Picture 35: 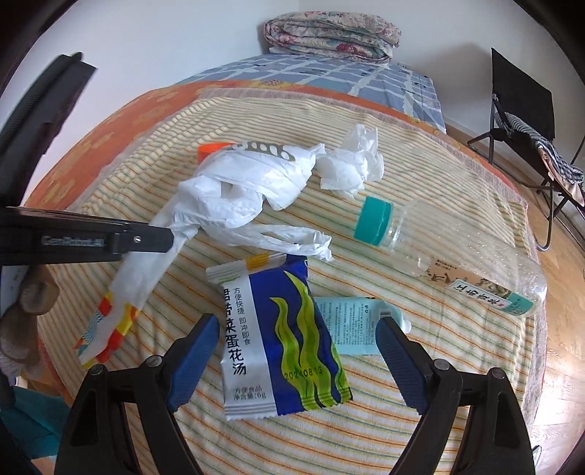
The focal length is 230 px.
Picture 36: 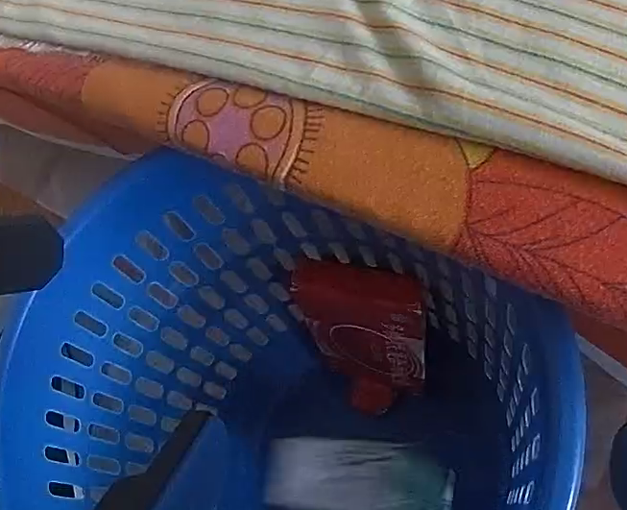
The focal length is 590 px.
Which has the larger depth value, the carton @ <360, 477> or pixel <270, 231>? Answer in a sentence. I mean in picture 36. Checking the carton @ <360, 477> against pixel <270, 231>, the farther from the camera turns out to be the carton @ <360, 477>.
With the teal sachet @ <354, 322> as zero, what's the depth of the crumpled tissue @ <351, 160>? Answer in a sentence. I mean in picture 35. The crumpled tissue @ <351, 160> sits deeper in the scene than the teal sachet @ <354, 322>, by 3.8 cm.
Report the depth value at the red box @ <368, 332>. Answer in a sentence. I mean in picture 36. The red box @ <368, 332> sits 35.3 cm from the camera.
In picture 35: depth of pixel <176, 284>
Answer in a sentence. The distance between the lens and pixel <176, 284> is 14.7 cm.
